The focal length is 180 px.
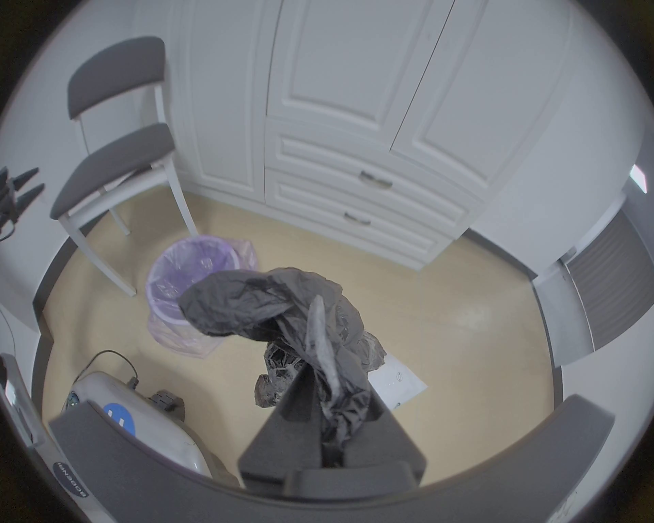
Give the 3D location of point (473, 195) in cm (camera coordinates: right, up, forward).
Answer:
(49.2, 22.1, 46.6)

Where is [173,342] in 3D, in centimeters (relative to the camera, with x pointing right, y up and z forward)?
(-33.3, -17.5, 28.7)

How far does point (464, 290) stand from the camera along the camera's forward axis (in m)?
0.85

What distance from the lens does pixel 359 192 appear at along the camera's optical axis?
58.6cm

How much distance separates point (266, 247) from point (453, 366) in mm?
941

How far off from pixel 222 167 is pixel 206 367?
29.58 inches

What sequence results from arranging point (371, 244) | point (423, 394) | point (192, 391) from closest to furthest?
point (192, 391)
point (423, 394)
point (371, 244)

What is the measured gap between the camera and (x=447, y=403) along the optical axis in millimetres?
485

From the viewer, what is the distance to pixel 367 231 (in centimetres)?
72.5

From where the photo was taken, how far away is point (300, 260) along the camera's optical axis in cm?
71.7

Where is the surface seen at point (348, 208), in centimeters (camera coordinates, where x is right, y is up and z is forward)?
(8.2, 20.4, 65.9)

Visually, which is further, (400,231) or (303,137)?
(400,231)

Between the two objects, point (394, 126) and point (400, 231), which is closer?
point (394, 126)

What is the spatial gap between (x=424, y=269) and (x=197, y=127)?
122.5 cm

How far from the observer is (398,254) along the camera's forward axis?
781 millimetres

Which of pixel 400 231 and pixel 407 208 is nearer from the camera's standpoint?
pixel 407 208

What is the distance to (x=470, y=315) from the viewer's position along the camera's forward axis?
0.76 m

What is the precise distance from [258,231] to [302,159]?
372 millimetres

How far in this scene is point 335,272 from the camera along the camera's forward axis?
721 mm

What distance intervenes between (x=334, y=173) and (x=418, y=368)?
2.507ft

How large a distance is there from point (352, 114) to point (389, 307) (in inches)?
26.87

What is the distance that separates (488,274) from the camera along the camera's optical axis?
1.01 metres

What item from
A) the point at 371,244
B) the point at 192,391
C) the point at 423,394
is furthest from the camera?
the point at 371,244
